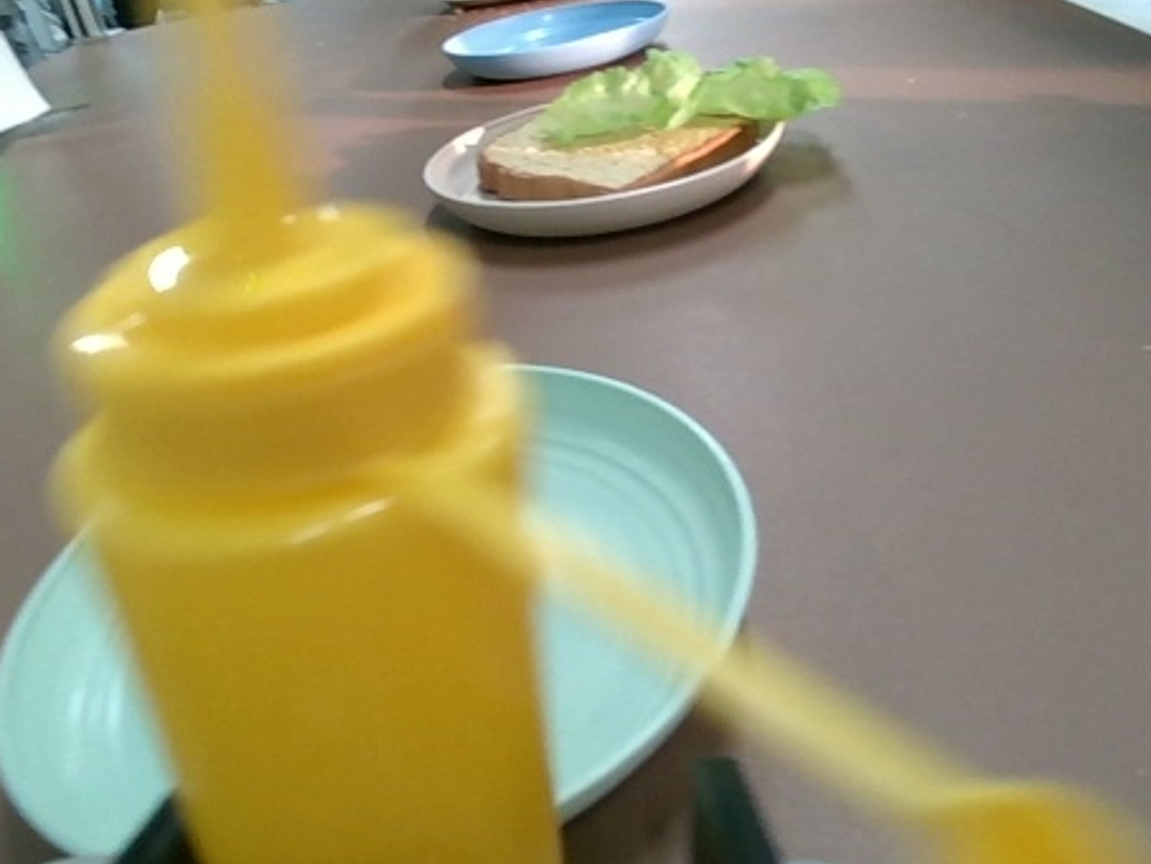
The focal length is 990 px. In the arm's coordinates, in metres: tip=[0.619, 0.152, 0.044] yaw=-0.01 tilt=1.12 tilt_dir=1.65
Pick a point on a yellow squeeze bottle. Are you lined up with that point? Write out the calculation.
Yellow squeeze bottle: pixel (278, 367)
Spot straight below the gripper: (477, 794)
Error right in the picture ≈ 0.004 m
Error up in the picture ≈ -0.029 m, after correcting for the viewing angle (in raw pixels, the point is above the landing spot)
Picture right, in the arm's axes = (cos(yaw), sin(yaw)) = (cos(-0.01), sin(-0.01)) = (1.000, -0.010)
Picture up, in the arm's axes = (-sin(yaw), cos(yaw)) = (0.010, 1.000)
Move = error right × picture right + error up × picture up = 0.004 × (1.000, -0.010) + (-0.029) × (0.010, 1.000) = (0.004, -0.029) m
Goal = tip + move = (0.619, 0.152) + (0.004, -0.029) = (0.623, 0.123) m
Distance to move = √(0.004² + (-0.029)²) = 0.029 m
Lined up (within 0.02 m)? 0.029 ≥ 0.02, so no
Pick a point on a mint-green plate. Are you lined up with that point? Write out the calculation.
Mint-green plate: pixel (628, 471)
Spot straight below the gripper: (477, 794)
Error right in the picture ≈ 0.032 m
Error up in the picture ≈ 0.140 m
Picture right, in the arm's axes = (cos(yaw), sin(yaw)) = (cos(-0.01), sin(-0.01)) = (1.000, -0.010)
Picture up, in the arm's axes = (-sin(yaw), cos(yaw)) = (0.010, 1.000)
Move = error right × picture right + error up × picture up = 0.032 × (1.000, -0.010) + 0.140 × (0.010, 1.000) = (0.033, 0.140) m
Goal = tip + move = (0.619, 0.152) + (0.033, 0.140) = (0.652, 0.292) m
Distance to move = √(0.033² + 0.140²) = 0.144 m
Lined up (within 0.02 m)? 0.144 ≥ 0.02, so no
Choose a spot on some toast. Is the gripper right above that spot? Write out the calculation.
Toast: pixel (522, 166)
Spot straight below the gripper: (477, 794)
Error right in the picture ≈ -0.001 m
Error up in the picture ≈ 0.432 m
Picture right, in the arm's axes = (cos(yaw), sin(yaw)) = (cos(-0.01), sin(-0.01)) = (1.000, -0.010)
Picture up, in the arm's axes = (-sin(yaw), cos(yaw)) = (0.010, 1.000)
Move = error right × picture right + error up × picture up = -0.001 × (1.000, -0.010) + 0.432 × (0.010, 1.000) = (0.003, 0.432) m
Goal = tip + move = (0.619, 0.152) + (0.003, 0.432) = (0.622, 0.584) m
Distance to move = √(0.003² + 0.432²) = 0.432 m
Lined up (within 0.02 m)? 0.432 ≥ 0.02, so no
